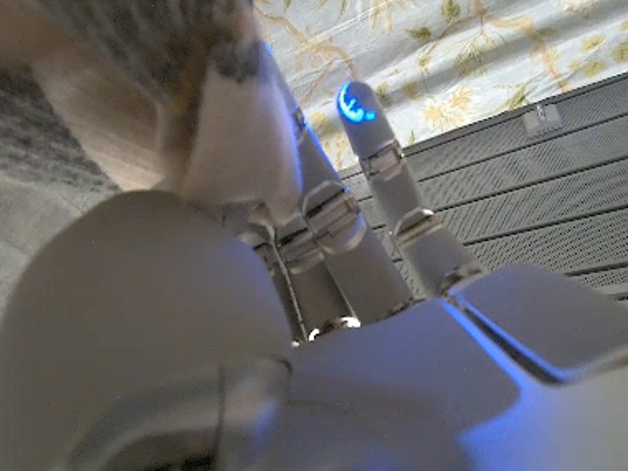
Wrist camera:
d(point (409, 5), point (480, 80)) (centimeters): 17.1
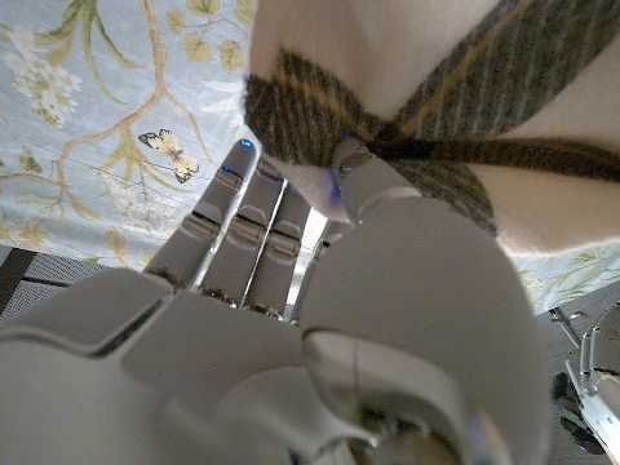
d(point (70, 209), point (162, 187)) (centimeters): 16.3
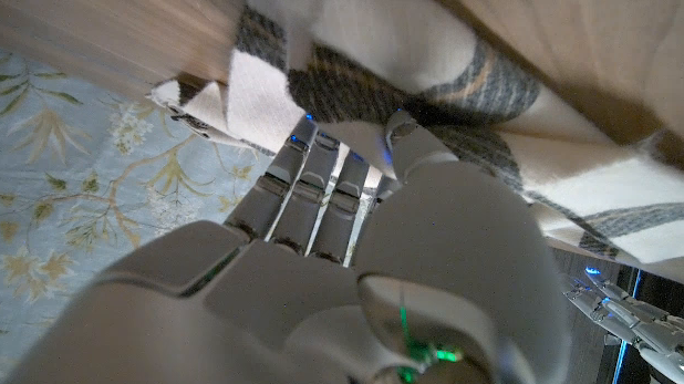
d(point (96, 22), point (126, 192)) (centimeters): 46.3
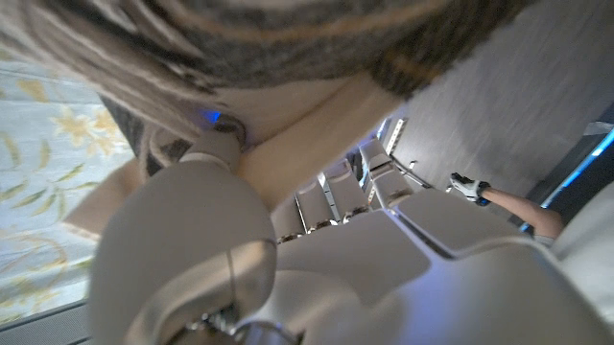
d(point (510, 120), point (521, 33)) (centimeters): 37.7
